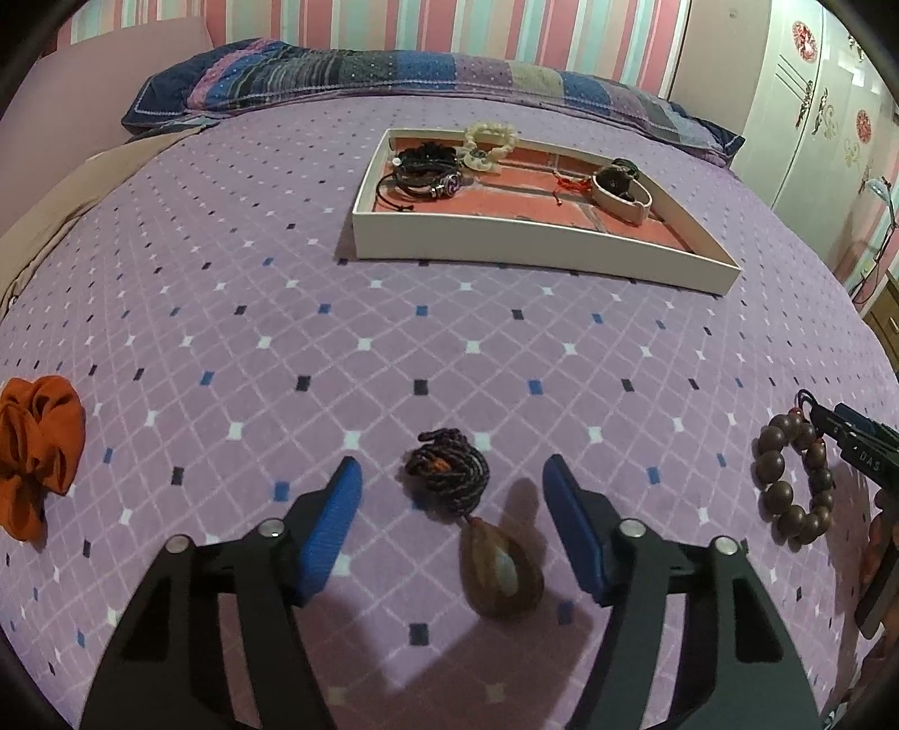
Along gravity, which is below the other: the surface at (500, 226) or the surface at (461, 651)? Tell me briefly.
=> Of the surface at (500, 226) and the surface at (461, 651), the surface at (461, 651) is lower.
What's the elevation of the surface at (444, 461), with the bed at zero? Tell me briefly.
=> Measured up from the bed, the surface at (444, 461) is at 16mm.
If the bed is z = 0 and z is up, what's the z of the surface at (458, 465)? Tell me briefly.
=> Measured up from the bed, the surface at (458, 465) is at 16mm.
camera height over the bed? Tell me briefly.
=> The camera is 128mm above the bed.
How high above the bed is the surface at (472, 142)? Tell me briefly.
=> The surface at (472, 142) is 28mm above the bed.
